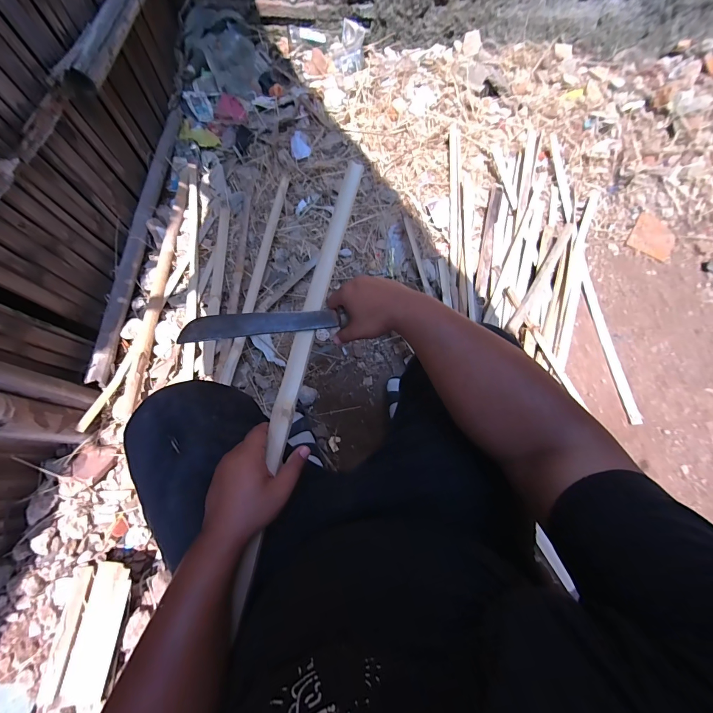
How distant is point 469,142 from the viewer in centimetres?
109.0

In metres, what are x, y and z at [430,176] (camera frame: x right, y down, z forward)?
(0.237, -0.576, 1.047)

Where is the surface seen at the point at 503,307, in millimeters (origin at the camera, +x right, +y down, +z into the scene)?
(402, -134, 892)

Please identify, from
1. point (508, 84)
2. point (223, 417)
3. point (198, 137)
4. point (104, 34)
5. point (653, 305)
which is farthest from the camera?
point (508, 84)

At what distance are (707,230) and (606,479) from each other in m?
1.33

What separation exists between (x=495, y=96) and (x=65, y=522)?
175.8 cm

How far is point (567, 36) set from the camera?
4.251ft

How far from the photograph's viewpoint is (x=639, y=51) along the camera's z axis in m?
1.35

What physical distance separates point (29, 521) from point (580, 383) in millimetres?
1308

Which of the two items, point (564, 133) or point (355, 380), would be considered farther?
point (564, 133)

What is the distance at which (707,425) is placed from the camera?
81.7cm

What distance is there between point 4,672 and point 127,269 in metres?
0.83

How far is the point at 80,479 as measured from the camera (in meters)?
0.70

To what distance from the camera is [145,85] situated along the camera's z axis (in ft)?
3.28

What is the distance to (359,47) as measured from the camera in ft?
4.04

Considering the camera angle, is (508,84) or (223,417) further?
(508,84)

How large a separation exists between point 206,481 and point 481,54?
165.8 cm

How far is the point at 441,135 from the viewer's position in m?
1.09

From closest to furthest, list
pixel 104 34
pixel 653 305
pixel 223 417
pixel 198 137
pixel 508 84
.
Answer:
pixel 223 417 < pixel 104 34 < pixel 653 305 < pixel 198 137 < pixel 508 84

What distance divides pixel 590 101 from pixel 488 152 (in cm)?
53.4

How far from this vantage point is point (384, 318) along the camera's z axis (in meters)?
0.40

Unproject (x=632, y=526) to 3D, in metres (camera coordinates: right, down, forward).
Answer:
(0.202, 0.124, 0.240)
